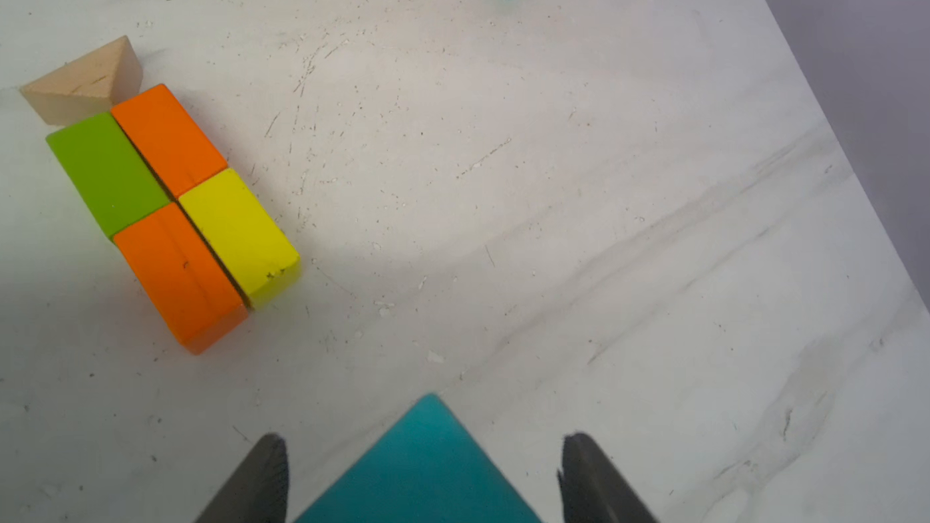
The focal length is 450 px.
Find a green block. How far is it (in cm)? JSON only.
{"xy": [106, 173], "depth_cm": 21.7}
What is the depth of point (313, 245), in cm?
25.7
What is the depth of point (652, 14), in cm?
42.3
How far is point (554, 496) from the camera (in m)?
0.23
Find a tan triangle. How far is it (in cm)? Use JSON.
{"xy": [85, 80], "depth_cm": 23.4}
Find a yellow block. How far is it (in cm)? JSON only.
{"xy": [241, 229], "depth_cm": 22.1}
